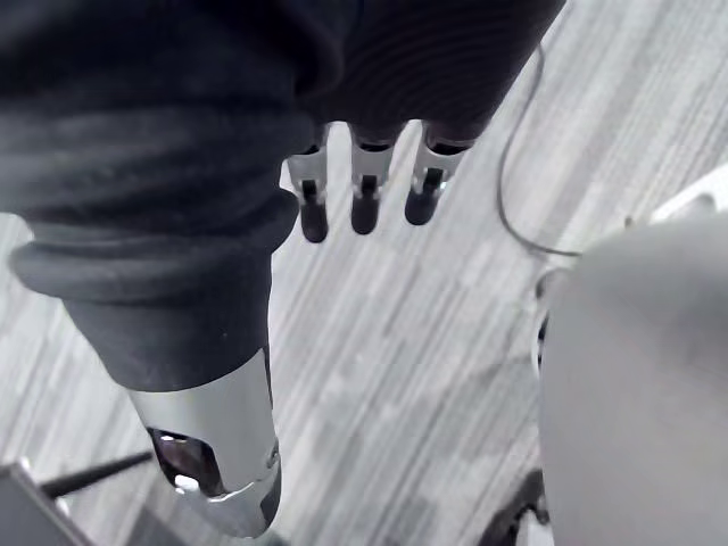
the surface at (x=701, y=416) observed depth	10.8 cm
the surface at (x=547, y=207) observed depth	54.8 cm
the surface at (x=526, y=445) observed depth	51.7 cm
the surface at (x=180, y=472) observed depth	7.1 cm
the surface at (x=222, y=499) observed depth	7.7 cm
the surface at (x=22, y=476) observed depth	49.9 cm
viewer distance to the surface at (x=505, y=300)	55.5 cm
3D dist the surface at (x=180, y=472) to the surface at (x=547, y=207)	61.4 cm
